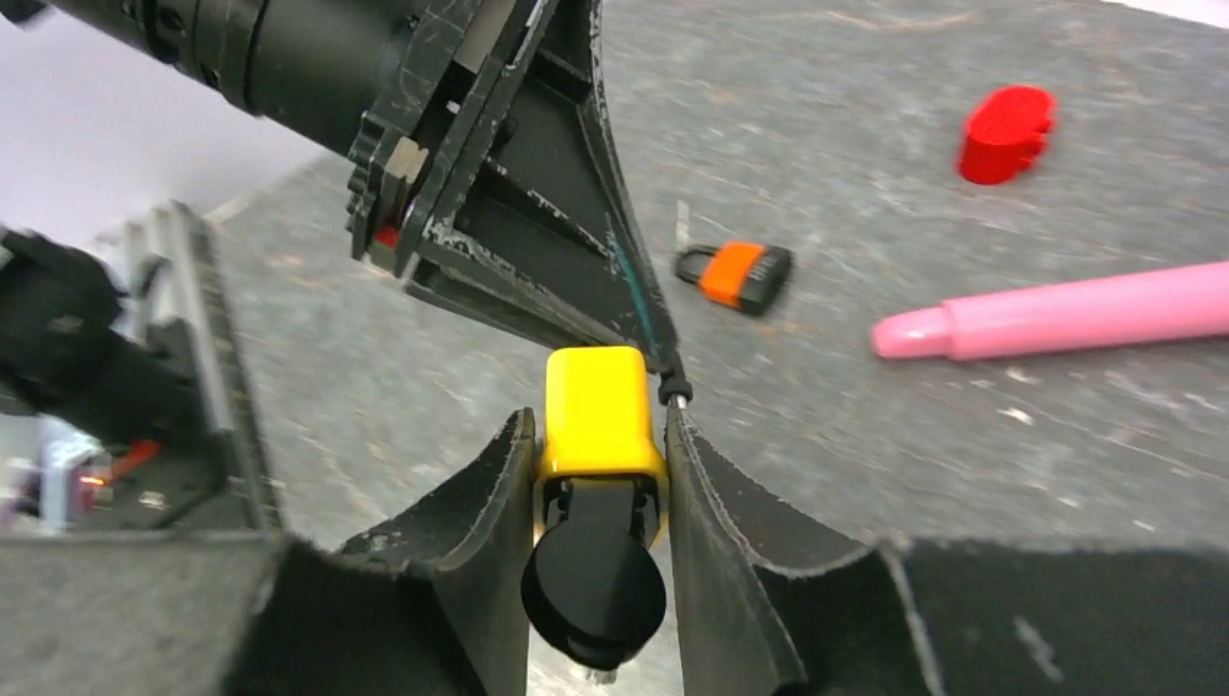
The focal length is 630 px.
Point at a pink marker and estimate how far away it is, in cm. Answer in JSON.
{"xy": [1158, 305], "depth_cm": 28.9}
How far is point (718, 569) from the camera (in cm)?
8.2
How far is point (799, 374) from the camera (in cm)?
34.9
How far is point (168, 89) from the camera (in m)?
0.595
